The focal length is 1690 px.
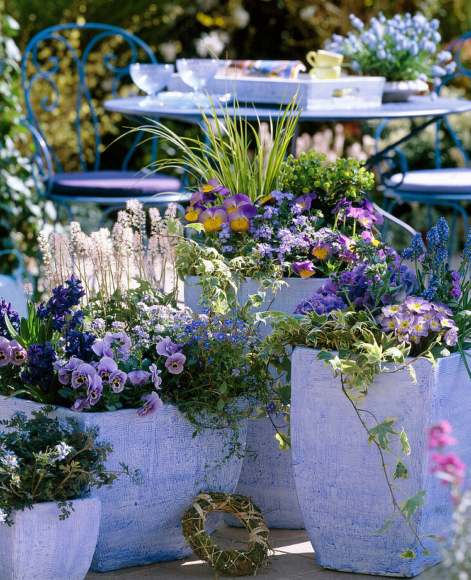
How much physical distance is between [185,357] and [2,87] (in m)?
4.03

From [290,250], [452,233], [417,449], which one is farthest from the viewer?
[452,233]

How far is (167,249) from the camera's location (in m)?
4.60

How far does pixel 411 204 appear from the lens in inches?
474

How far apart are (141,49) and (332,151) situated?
64.5 inches

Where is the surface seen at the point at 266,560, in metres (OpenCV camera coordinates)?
(0.07, 0.64, 4.03)

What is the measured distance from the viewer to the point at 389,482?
3754 mm

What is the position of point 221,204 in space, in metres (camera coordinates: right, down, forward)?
(-0.04, -0.24, 4.82)

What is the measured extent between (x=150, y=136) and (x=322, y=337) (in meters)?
7.61

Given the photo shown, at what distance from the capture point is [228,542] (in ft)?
14.3

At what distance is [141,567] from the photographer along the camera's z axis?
406cm

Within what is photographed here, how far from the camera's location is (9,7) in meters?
11.1

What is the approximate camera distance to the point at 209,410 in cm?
399

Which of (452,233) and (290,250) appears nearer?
(290,250)

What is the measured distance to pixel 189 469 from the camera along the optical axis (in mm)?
4055

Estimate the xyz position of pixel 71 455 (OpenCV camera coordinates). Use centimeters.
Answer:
(-35, 35, 357)

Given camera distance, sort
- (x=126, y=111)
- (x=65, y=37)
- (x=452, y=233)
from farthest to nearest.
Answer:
(x=65, y=37), (x=452, y=233), (x=126, y=111)

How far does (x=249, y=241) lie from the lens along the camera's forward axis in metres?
4.50

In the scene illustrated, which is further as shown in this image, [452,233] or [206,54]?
[206,54]

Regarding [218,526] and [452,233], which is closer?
[218,526]

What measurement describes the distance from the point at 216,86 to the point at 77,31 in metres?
5.45

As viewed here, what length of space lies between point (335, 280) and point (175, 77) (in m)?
2.65

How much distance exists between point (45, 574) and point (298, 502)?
1116 millimetres
